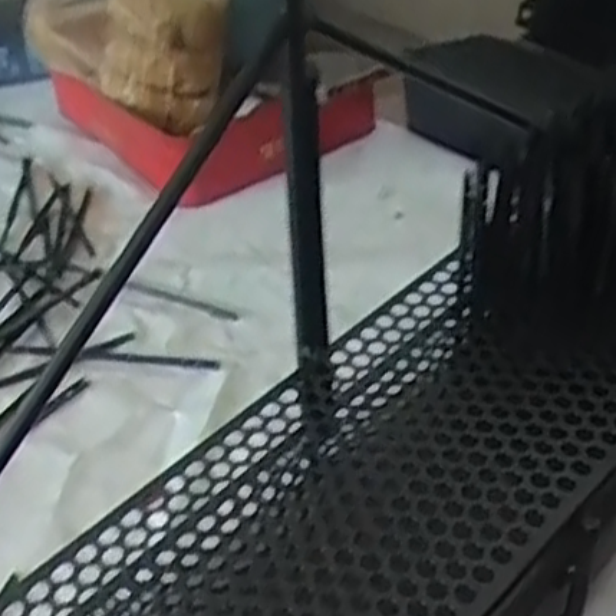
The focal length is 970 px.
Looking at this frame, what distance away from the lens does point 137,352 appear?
59.2 cm

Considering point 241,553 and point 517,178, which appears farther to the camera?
point 517,178

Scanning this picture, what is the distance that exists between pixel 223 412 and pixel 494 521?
202mm

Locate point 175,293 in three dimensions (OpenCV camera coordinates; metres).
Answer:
(-0.087, -0.009, 0.637)

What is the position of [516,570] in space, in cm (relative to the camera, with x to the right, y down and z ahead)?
(7.9, 10.0, 36.9)

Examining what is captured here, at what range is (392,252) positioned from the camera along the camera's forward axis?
66.5cm

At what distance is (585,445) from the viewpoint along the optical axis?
0.414m

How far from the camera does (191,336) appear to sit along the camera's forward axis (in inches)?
24.00

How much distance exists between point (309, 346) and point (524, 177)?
0.130 m

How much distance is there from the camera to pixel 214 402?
55.0 cm

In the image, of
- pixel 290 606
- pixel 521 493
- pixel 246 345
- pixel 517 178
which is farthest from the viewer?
pixel 246 345

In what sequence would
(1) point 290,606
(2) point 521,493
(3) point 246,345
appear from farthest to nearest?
1. (3) point 246,345
2. (2) point 521,493
3. (1) point 290,606

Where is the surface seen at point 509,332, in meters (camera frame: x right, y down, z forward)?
(0.097, 0.012, 0.474)

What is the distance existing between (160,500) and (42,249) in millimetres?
319

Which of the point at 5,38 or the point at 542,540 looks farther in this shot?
the point at 5,38

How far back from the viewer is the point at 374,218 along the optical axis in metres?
0.686

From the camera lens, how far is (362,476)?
407 mm

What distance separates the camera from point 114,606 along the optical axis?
36.1 centimetres

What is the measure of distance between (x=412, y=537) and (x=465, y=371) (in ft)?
0.325

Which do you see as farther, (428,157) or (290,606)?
(428,157)

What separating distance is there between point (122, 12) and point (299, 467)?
446mm

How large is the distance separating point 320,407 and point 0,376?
0.753 ft

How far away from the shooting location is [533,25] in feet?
5.210
